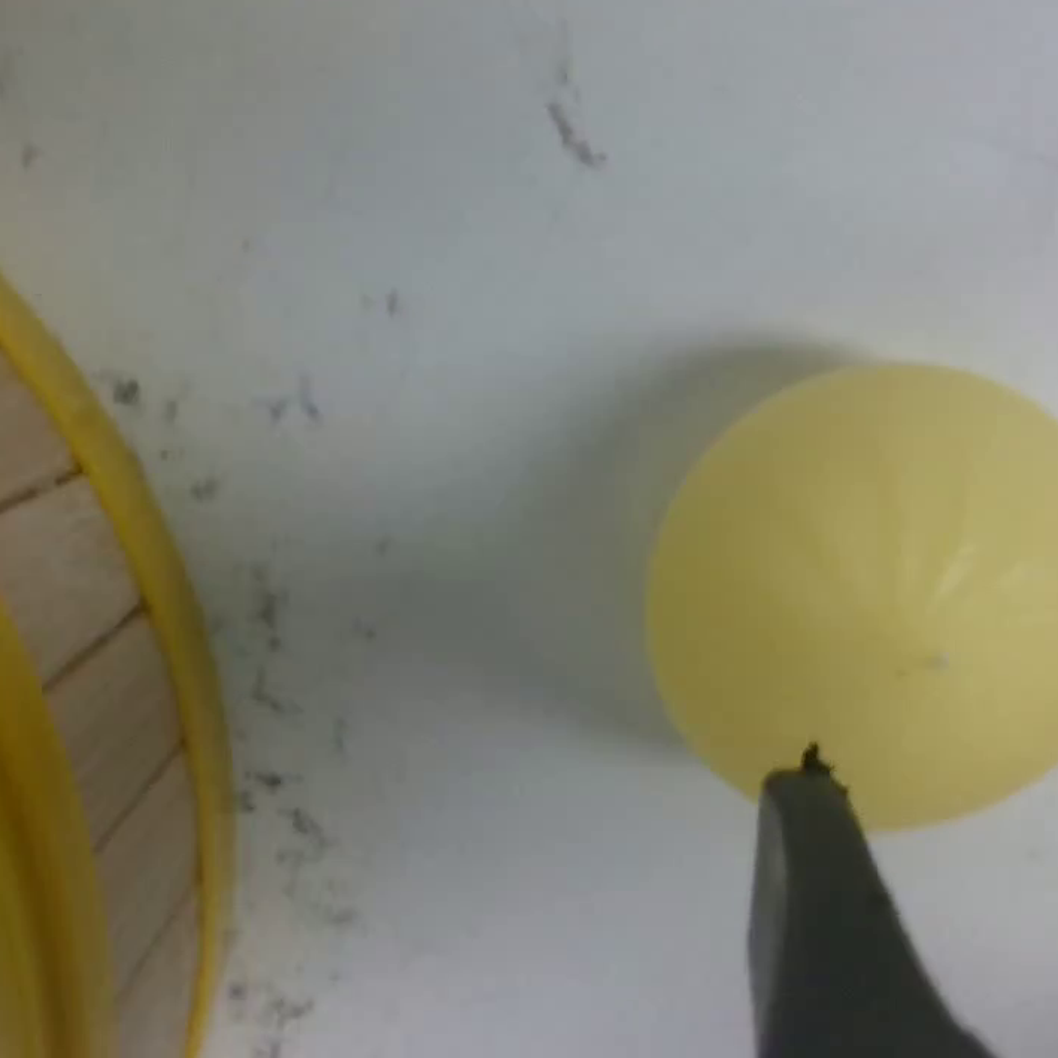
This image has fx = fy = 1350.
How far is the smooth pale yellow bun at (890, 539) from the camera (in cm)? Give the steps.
Real size ≈ 5.4 cm
Opposite edges: (890, 366), (890, 827)
Size in pixels = 827 - 366 = 461 px
Distance = focal length × real size / size in pixels = 1350 × 5.4 / 461 = 15.8 cm
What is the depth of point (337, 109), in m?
0.177
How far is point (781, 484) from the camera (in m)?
0.153
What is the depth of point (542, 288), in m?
0.179
